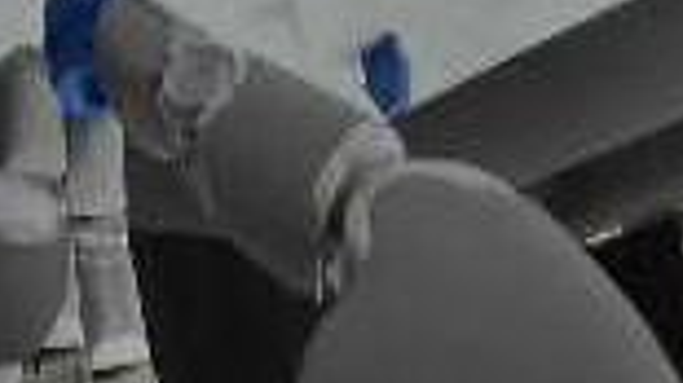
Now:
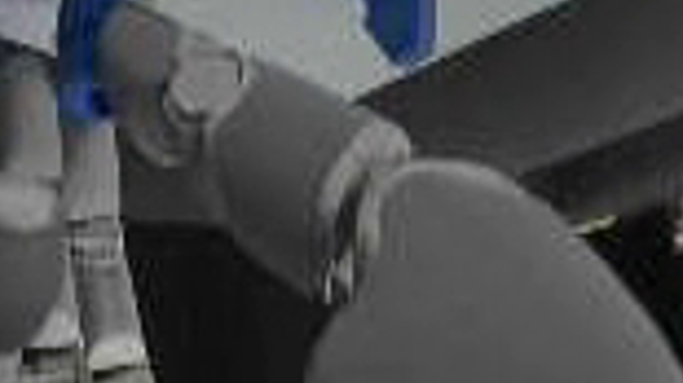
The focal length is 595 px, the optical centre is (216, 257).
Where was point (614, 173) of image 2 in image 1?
[619, 180]
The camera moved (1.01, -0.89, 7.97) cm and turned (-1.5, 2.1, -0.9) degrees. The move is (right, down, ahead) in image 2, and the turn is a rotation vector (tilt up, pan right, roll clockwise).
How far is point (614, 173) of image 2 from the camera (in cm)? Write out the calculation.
Match in image 1: (619, 180)
Lens distortion: too large to triangulate
Depth by eye ≈ 108.1 cm
